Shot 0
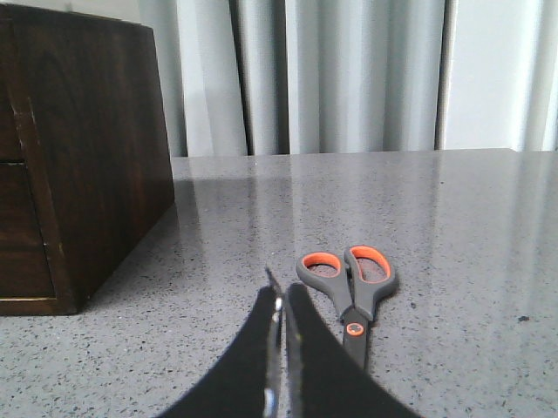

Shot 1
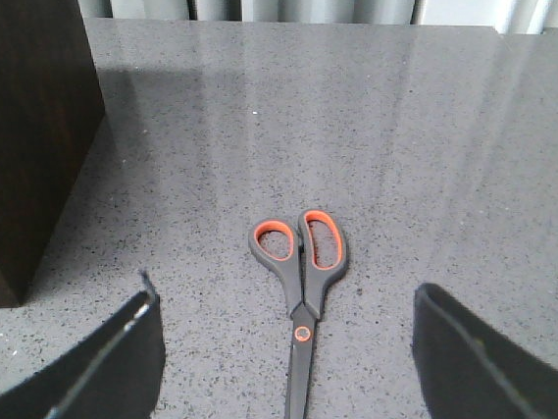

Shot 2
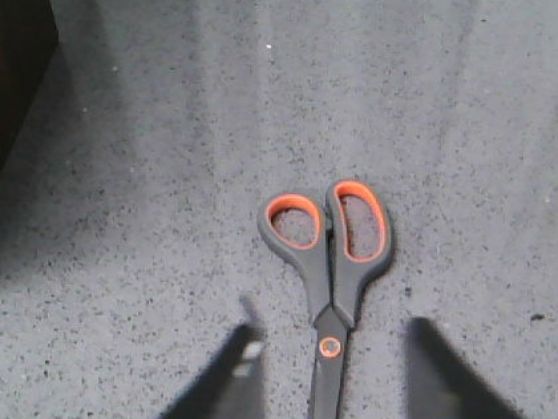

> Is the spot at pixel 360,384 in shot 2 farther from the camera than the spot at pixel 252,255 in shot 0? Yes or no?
No.
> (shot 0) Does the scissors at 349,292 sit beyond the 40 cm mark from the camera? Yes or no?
No.
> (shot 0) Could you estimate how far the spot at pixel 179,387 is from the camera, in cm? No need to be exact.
24 cm.
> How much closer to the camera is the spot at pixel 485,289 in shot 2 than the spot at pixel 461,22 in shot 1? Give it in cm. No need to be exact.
34 cm.
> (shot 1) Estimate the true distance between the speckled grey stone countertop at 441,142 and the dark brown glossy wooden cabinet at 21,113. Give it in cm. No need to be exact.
38 cm.
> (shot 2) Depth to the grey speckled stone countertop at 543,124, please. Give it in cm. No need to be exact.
45 cm.
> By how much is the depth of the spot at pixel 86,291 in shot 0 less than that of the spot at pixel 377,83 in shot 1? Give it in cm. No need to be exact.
26 cm.
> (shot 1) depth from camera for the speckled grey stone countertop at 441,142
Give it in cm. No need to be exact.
49 cm.
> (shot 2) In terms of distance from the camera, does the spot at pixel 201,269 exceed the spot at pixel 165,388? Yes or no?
Yes.
